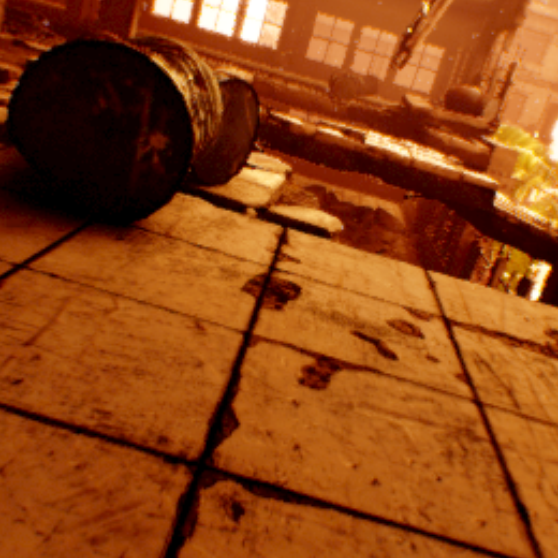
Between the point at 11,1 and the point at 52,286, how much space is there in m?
15.3

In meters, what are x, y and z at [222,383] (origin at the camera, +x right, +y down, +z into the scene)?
(-0.11, 0.20, 1.35)

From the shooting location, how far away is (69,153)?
2.01m

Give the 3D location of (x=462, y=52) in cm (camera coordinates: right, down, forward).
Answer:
(517, -640, 1931)

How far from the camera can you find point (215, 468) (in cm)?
108

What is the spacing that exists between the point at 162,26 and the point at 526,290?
16.3 metres

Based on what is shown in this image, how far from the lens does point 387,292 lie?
222 centimetres

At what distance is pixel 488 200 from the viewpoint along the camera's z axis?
7606 mm

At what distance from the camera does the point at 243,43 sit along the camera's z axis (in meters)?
21.4

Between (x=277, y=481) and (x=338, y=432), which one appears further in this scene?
(x=338, y=432)

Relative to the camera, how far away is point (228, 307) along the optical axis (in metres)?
1.73

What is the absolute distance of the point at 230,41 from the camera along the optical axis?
21367 mm

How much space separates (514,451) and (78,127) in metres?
1.45

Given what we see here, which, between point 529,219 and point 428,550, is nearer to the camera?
point 428,550

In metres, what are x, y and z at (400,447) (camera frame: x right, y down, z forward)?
(0.23, 0.32, 1.31)

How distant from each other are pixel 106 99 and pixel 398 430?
125cm

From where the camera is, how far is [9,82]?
4697mm

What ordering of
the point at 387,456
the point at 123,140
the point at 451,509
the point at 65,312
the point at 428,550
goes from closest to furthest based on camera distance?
the point at 428,550 → the point at 451,509 → the point at 387,456 → the point at 65,312 → the point at 123,140

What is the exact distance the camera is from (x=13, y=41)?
7.30 meters

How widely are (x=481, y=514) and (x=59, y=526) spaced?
70 centimetres

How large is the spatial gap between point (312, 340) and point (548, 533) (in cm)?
69

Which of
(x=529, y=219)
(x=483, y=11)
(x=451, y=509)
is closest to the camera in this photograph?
(x=451, y=509)

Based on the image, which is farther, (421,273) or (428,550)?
(421,273)
